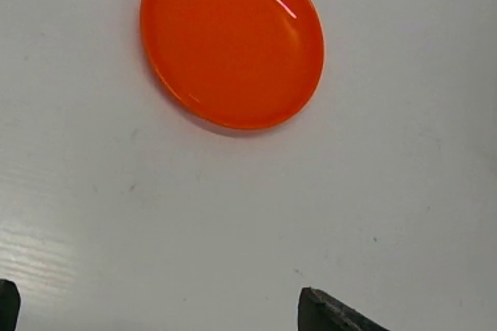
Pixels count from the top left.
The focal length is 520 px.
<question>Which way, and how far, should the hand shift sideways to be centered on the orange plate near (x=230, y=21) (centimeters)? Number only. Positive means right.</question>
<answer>4.6</answer>
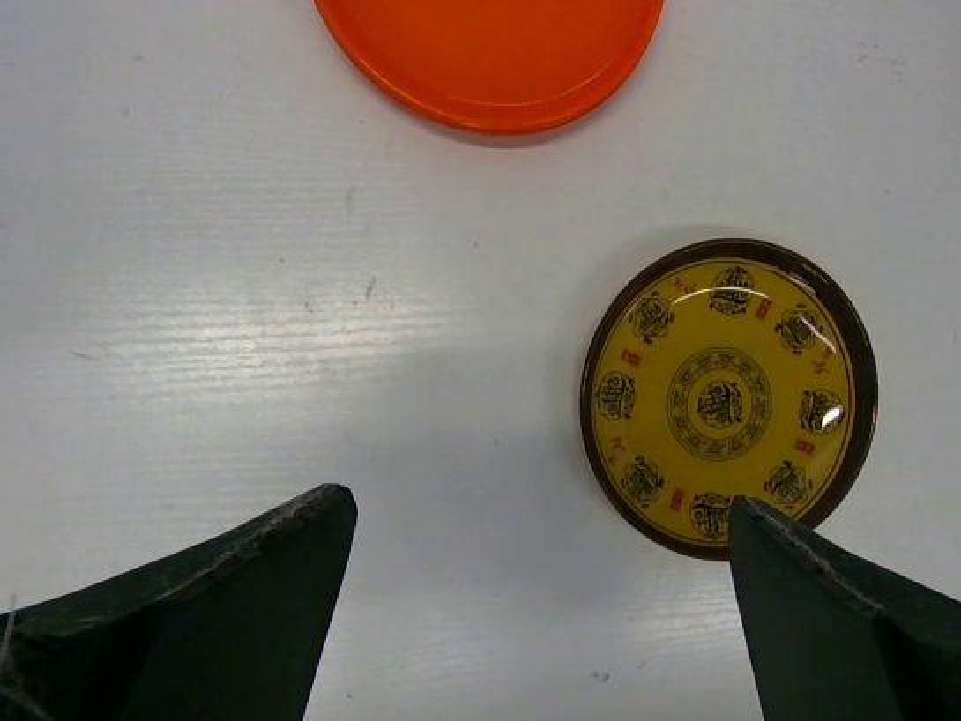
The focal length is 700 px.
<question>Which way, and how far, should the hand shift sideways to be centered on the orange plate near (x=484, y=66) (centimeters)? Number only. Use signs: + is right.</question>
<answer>-3.0</answer>
